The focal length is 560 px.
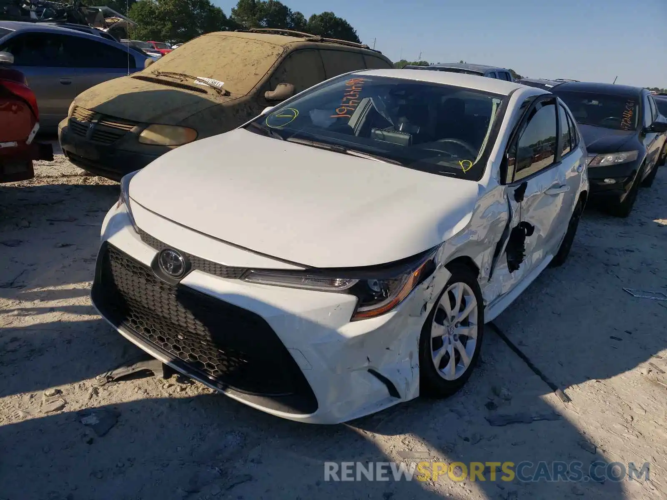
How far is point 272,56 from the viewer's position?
5.86 metres

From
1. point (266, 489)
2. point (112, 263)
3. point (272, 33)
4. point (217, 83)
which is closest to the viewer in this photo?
point (266, 489)

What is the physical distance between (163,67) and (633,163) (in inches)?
229

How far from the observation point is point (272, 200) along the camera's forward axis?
266 centimetres

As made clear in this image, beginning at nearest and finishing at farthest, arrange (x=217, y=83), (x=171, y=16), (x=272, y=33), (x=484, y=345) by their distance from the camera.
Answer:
1. (x=484, y=345)
2. (x=217, y=83)
3. (x=272, y=33)
4. (x=171, y=16)

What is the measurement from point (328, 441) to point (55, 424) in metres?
1.22

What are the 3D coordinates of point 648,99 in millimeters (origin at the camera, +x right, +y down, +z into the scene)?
(4924, -2346, 8688)

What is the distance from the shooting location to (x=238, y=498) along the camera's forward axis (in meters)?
2.20

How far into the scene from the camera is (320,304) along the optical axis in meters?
2.28

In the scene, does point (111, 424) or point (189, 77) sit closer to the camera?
point (111, 424)

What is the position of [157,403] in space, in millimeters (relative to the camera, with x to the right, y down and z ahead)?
(-846, 738, 2672)

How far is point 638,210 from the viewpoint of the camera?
315 inches

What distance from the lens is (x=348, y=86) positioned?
13.4 ft

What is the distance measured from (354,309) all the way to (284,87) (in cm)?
331

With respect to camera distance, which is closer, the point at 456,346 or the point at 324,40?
the point at 456,346

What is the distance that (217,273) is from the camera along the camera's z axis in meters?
2.38

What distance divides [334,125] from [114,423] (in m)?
2.25

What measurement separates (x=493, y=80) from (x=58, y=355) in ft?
11.1

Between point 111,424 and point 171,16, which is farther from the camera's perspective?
point 171,16

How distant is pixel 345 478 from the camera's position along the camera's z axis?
238 cm

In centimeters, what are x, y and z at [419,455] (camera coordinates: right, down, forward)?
(40, 95, 256)

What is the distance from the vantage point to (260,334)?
2.31m

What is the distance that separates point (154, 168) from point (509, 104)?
2.24 m
